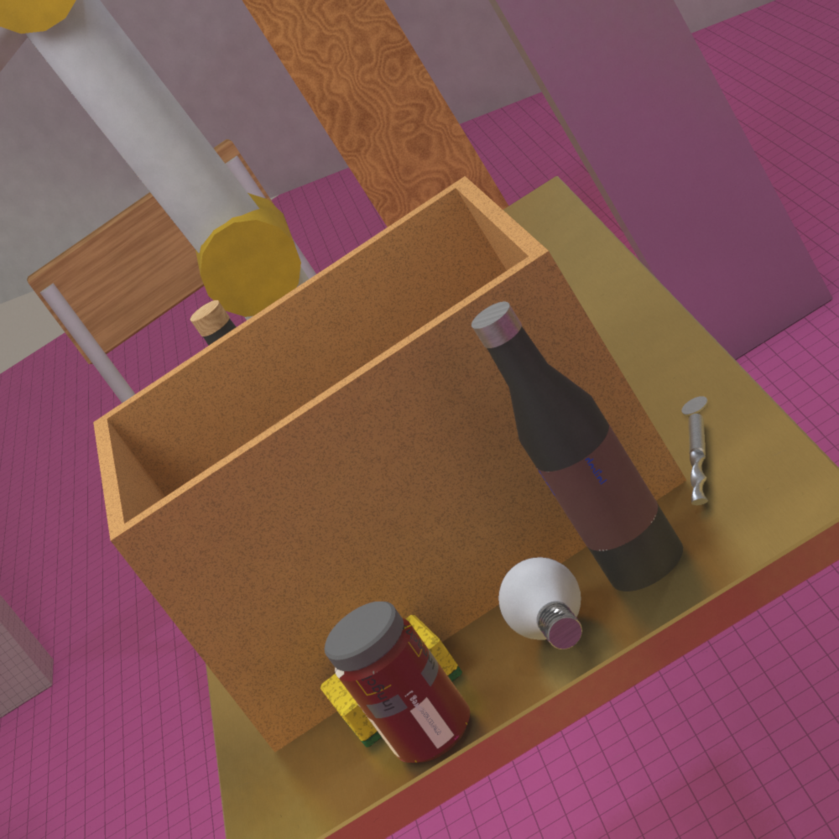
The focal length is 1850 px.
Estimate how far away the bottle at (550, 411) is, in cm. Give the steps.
Physical size ≈ 23.5 cm
Endpoints: (487, 309), (656, 580)
Size in the image = √((656 − 487)² + (580 − 309)²) = 319 px
Distance = focal length × physical size / size in the image = 1850 × 23.5 / 319 = 136.3 cm
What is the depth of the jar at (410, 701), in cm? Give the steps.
Physical size ≈ 11.7 cm
Endpoints: (348, 614), (445, 751)
Size in the image = √((445 − 348)² + (751 − 614)²) = 168 px
Distance = focal length × physical size / size in the image = 1850 × 11.7 / 168 = 128.8 cm
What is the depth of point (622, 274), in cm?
180.0
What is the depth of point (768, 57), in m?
4.60
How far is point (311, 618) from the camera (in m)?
1.39
